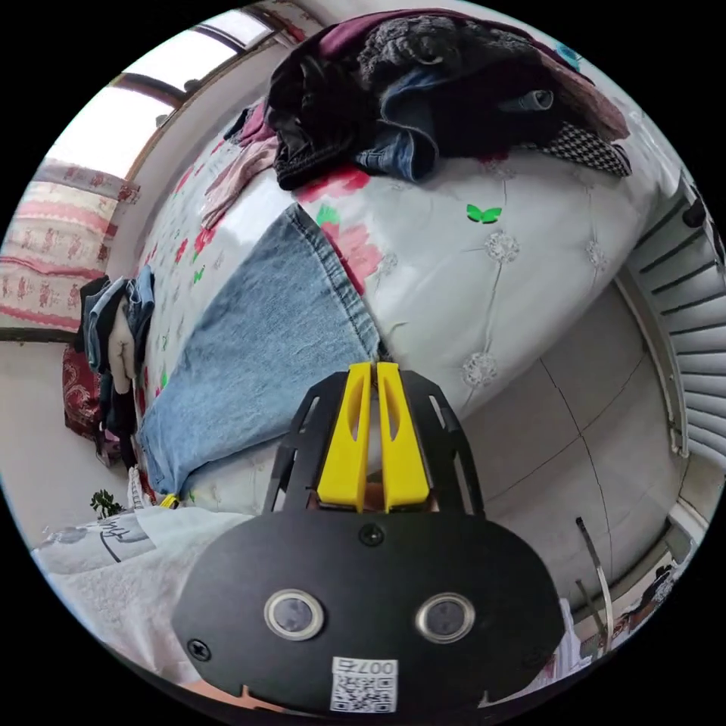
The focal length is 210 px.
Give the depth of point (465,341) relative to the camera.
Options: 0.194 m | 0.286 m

0.194 m

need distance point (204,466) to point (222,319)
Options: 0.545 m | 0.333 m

0.333 m

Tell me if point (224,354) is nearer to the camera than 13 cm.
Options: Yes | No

No

